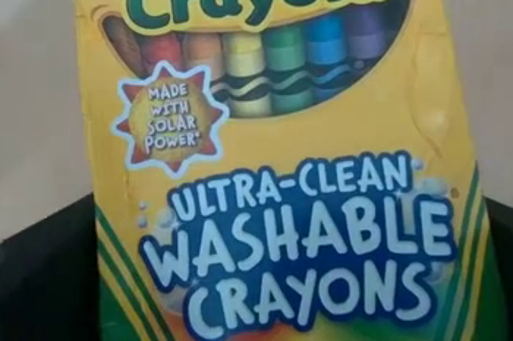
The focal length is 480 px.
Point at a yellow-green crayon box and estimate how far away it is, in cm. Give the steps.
Pixel: (298, 258)
Endpoints: (94, 181), (473, 150)
Apparent span = sqrt((473 - 94)^2 + (181 - 150)^2) = 380 px
Real span: about 6.7 cm
Distance = focal length * real span / apparent span = 480 * 6.7 / 380 = 8.5 cm
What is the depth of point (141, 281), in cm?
8.0
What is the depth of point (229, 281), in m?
0.079
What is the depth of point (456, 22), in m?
0.163
